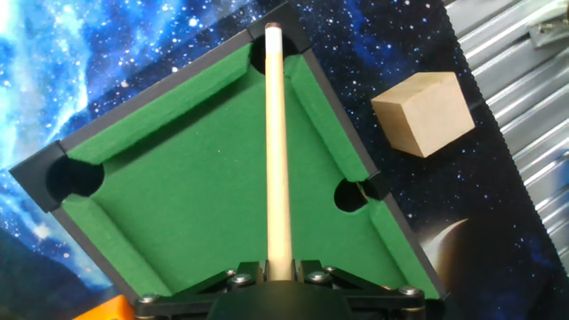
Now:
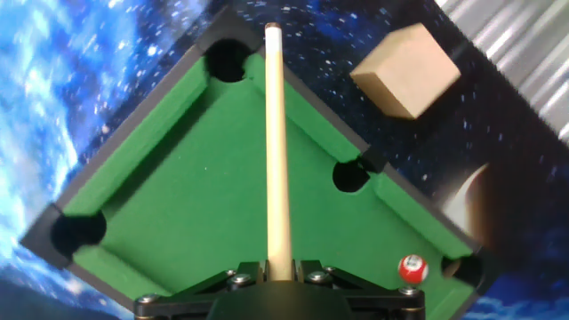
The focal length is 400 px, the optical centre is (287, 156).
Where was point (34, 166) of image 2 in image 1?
[40, 100]
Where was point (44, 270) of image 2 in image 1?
[15, 206]
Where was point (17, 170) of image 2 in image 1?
[22, 99]
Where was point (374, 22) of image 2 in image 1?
[406, 58]
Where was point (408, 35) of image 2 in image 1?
[439, 78]
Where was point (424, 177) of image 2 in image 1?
[410, 215]
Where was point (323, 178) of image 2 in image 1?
[325, 190]
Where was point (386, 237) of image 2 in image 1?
[367, 262]
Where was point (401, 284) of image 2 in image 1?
hidden
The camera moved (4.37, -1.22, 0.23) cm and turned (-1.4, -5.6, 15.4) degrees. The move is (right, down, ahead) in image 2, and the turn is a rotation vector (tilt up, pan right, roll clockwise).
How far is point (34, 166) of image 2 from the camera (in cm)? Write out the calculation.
In image 1: (40, 100)
Lens distortion: small
Without the rotation = (40, 100) rotated by (1.4, 5.6, -15.4) degrees = (84, 153)
Parallax in x = 84 - 34 = 50 px
Pixels from centre = 84 - 287 = -203 px
Depth = (focal length · move right - pixels from centre · move ahead) / parallax = (400 · 4.37 - (-203) · 0.23) / 50 = (1748 - (-46.69)) / 50 = 1794.69 / 50 = 35.9 cm
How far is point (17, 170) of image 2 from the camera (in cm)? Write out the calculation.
In image 1: (22, 99)
Lens distortion: small
Without the rotation = (22, 99) rotated by (1.4, 5.6, -15.4) degrees = (68, 156)
Parallax in x = 68 - 17 = 51 px
Pixels from centre = 68 - 287 = -219 px
Depth = (focal length · move right - pixels from centre · move ahead) / parallax = (400 · 4.37 - (-219) · 0.23) / 51 = (1748 - (-50.37)) / 51 = 1798.37 / 51 = 35.3 cm
